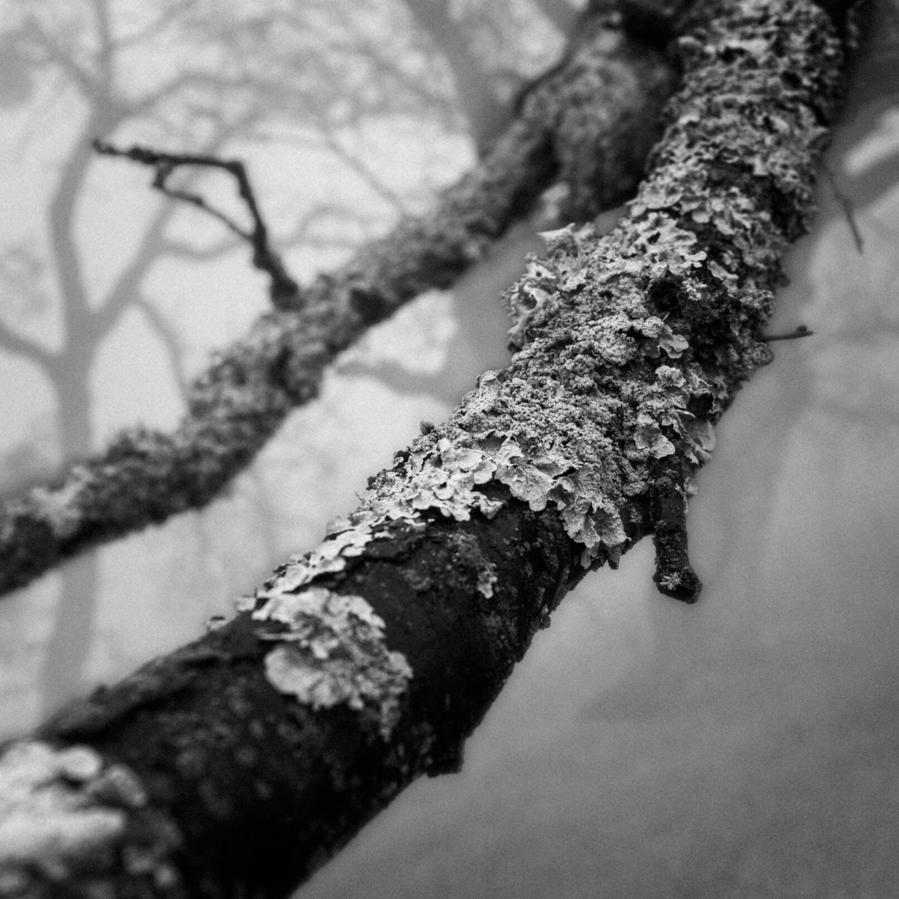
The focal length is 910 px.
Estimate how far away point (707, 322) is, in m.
0.32
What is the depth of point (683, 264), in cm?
32.2
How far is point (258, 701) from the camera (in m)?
0.21
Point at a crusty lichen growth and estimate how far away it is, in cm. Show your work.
Pixel: (332, 652)
Opposite edges: (258, 594), (398, 706)
Apparent span = √((398 − 258)² + (706 − 594)²) = 179 px
Real span ≈ 4.5 cm
Distance = focal length × real span / apparent span = 910 × 4.5 / 179 = 22.9 cm
